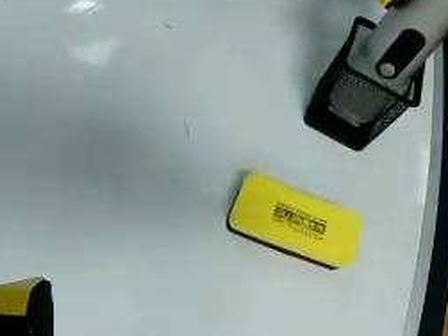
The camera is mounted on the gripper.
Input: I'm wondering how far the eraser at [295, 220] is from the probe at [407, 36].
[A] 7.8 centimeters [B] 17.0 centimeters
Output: [B] 17.0 centimeters
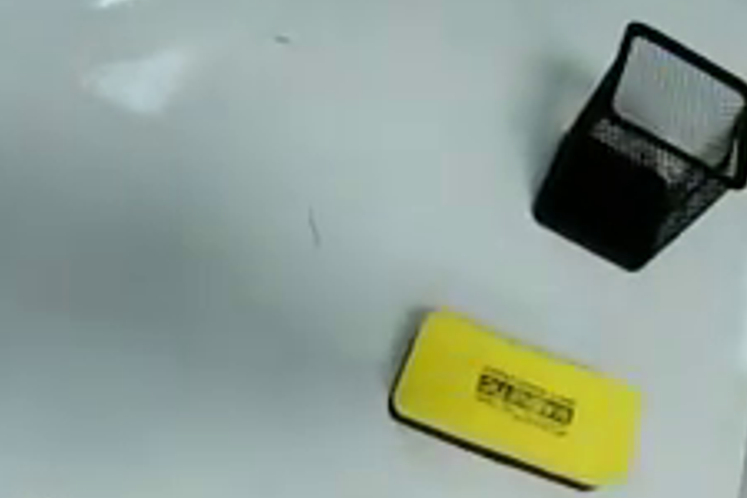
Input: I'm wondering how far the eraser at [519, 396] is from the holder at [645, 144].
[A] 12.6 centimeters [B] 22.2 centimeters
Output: [A] 12.6 centimeters
